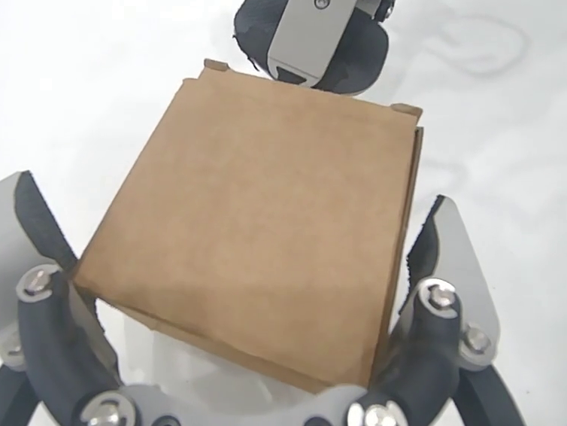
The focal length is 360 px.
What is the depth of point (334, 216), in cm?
9.7
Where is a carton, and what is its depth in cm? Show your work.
Location: (268, 230)
Edges: (115, 197), (399, 258)
Apparent span = √((399 − 115)² + (258 − 197)²) = 290 px
True span ≈ 8.0 cm
Depth = focal length × true span / apparent span = 360 × 8.0 / 290 = 9.9 cm
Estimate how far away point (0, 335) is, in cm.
8.0
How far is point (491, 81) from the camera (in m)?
0.226
